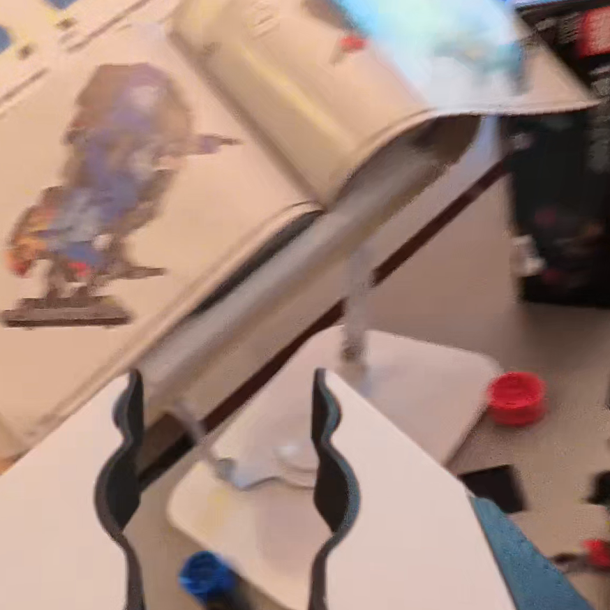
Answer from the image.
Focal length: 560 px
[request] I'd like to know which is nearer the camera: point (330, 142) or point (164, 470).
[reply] point (330, 142)
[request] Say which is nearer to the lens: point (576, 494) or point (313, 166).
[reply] point (313, 166)
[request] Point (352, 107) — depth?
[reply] 0.267 meters
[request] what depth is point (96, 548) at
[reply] 0.073 meters
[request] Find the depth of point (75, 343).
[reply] 0.228 meters
